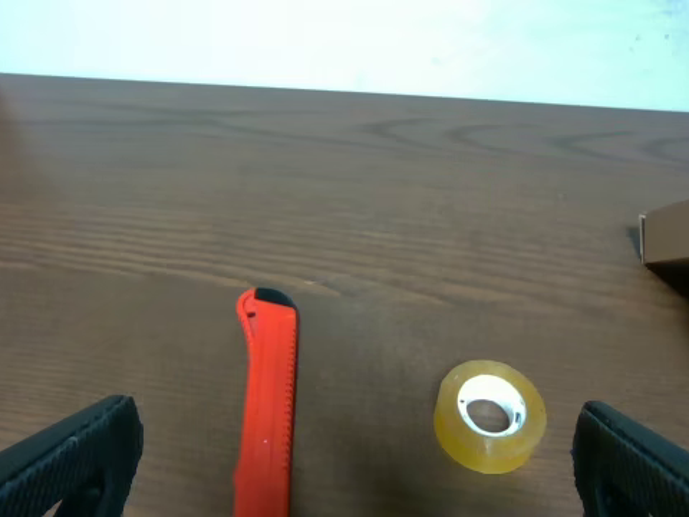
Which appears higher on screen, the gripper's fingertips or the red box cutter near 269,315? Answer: The red box cutter near 269,315.
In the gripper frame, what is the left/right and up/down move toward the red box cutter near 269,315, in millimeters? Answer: Left by 51 millimeters; down by 82 millimeters.
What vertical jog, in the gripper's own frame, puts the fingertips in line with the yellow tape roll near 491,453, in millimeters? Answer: Down by 109 millimeters.
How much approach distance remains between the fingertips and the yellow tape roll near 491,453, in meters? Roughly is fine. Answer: 0.09 meters.
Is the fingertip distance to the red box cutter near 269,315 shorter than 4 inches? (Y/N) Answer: N.
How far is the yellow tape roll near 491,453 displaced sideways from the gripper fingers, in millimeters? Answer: Right by 66 millimeters.
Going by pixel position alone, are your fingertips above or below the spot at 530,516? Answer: Above.
